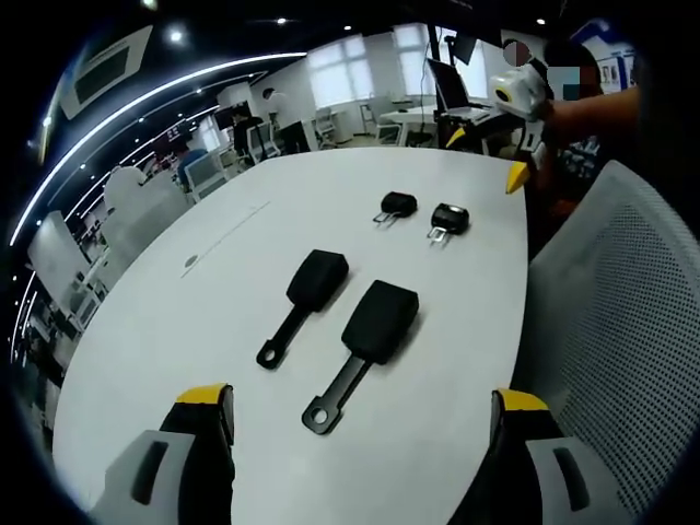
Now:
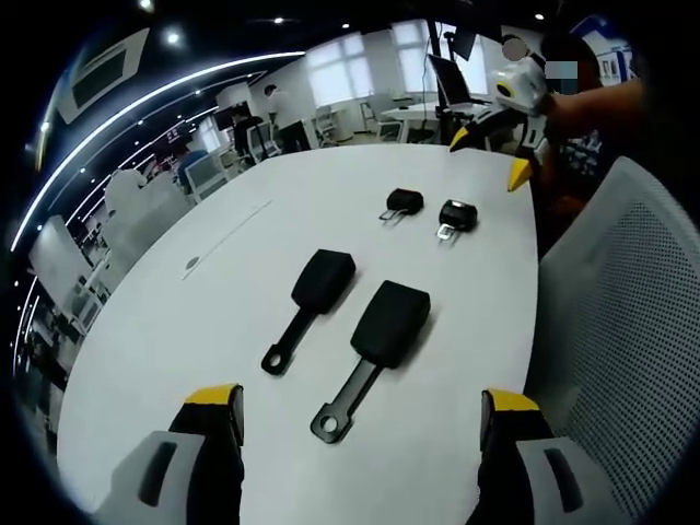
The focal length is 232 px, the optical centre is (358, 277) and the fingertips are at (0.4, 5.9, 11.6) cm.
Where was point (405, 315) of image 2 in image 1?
[394, 314]
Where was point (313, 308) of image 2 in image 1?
[307, 306]
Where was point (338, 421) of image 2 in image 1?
[328, 413]
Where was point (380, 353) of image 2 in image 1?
[369, 349]
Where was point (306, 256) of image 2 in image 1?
[301, 257]
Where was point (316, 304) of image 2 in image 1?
[310, 302]
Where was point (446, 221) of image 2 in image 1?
[438, 224]
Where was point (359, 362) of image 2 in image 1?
[349, 358]
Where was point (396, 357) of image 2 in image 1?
[385, 353]
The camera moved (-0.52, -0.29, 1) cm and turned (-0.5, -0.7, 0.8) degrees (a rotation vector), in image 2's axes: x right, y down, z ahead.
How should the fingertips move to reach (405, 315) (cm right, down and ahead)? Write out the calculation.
Match in image 1: (394, 314)
Lens distortion: small
Without the rotation = (394, 314) rotated by (0.5, 0.7, -0.8) degrees = (397, 311)
Shift in x = 397 - 405 = -8 px, too small to triangulate
Depth ≈ 19.2 cm
Right of the camera ≈ 4.0 cm
Down from the camera ≈ 3.3 cm
Offset = (right, down, depth) - fingertips = (4.0, 3.3, 19.2) - (0.4, 5.9, 11.6) = (3.6, -2.6, 7.6) cm
Between the fingers? no
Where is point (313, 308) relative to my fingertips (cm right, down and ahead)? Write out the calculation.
Match in image 1: (307, 306)
Lens distortion: small
Without the rotation = (307, 306) rotated by (0.5, 0.7, -0.8) degrees = (310, 305)
Shift in x = 310 - 313 = -3 px, too small to triangulate
Depth ≈ 24.7 cm
Right of the camera ≈ -4.9 cm
Down from the camera ≈ 3.5 cm
Offset = (right, down, depth) - fingertips = (-4.9, 3.5, 24.7) - (0.4, 5.9, 11.6) = (-5.3, -2.4, 13.1) cm
Between the fingers? no
